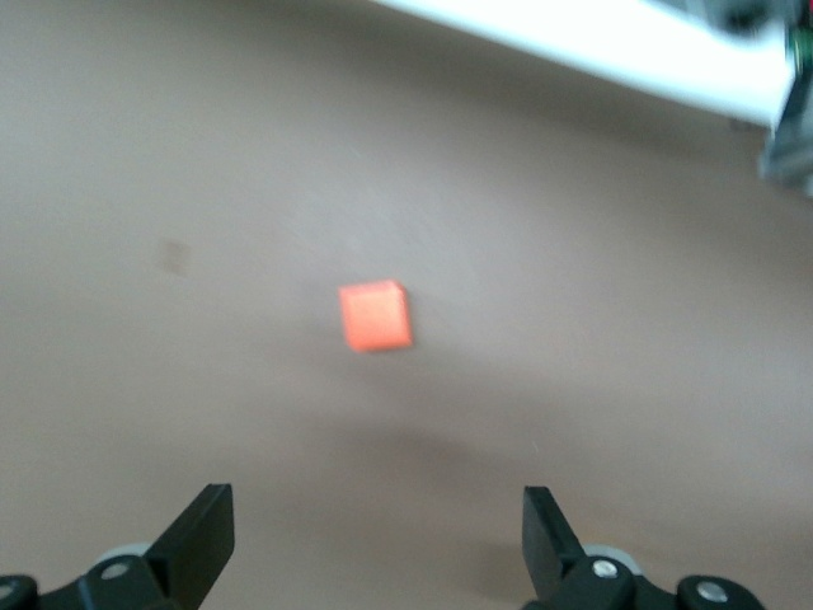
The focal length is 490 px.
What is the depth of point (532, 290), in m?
0.453
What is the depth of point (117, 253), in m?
0.461
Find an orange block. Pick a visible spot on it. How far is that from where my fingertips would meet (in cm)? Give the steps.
Where the fingertips would meet: at (379, 496), depth ≈ 16.4 cm
Orange block: at (374, 308), depth ≈ 40.3 cm
Ahead = object depth - fingertip depth = 40.3 - 16.4 = 23.9 cm
Right of the fingertips ≈ -1.9 cm
Down from the fingertips ≈ -6.4 cm
Straight-line distance = sqrt(ahead^2 + right^2 + down^2) = sqrt(23.9^2 + (-1.9)^2 + (-6.4)^2) = 24.8 cm
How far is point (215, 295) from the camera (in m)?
0.460
